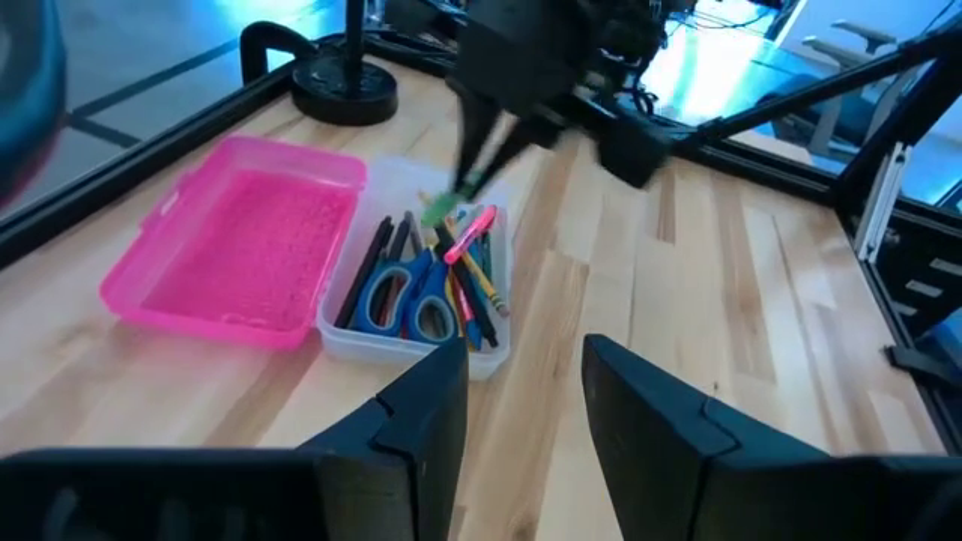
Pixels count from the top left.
Along the approach axis only, how far from the fingertips to the pink lid @ (238, 247) in centimeters?
28

So is the pink lid @ (238, 247) left of the fingers, or right of them?
left

